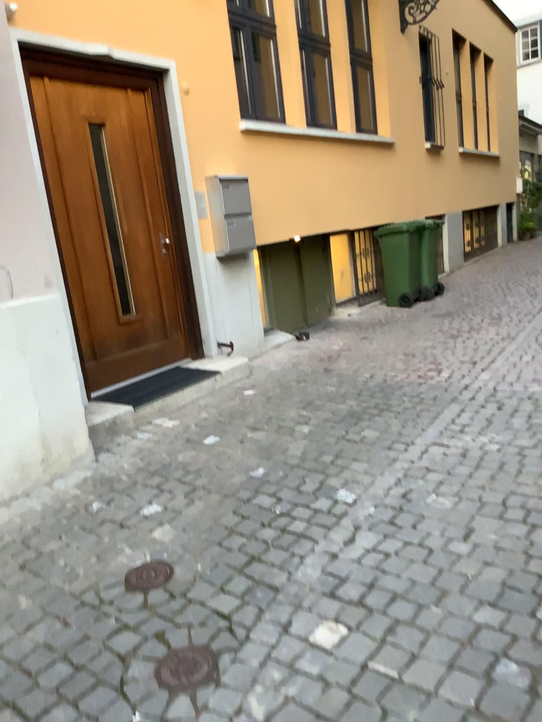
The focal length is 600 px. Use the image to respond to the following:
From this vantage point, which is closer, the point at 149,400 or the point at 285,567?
the point at 285,567

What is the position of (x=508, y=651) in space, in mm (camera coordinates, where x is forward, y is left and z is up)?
(1732, -690, -865)

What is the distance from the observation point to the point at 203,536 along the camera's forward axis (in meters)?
2.57

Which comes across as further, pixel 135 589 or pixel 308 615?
pixel 135 589

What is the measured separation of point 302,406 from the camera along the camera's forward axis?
4.03 m

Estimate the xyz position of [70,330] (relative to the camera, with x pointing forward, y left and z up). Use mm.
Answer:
(3352, 1116, 130)

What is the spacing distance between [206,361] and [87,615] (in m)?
2.99

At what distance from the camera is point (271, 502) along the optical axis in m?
2.82

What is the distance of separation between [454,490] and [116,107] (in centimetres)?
358

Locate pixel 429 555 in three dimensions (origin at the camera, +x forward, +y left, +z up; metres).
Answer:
(2.26, -0.60, -0.77)

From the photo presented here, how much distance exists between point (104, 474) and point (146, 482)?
0.94 feet

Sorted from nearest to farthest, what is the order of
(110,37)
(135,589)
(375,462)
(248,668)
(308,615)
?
(248,668) < (308,615) < (135,589) < (375,462) < (110,37)

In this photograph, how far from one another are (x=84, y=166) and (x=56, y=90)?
51cm

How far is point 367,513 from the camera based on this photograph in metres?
2.64

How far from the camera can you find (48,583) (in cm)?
231

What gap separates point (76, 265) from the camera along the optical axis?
4.19 m

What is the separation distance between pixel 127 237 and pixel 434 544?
129 inches

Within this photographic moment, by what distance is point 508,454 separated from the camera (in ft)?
9.98

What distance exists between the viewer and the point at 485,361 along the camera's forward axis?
4.72 meters

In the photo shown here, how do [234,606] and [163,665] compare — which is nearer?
[163,665]

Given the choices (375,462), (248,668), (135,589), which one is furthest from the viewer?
(375,462)

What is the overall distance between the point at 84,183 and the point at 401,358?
2.79 metres

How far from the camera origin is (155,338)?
4836 millimetres
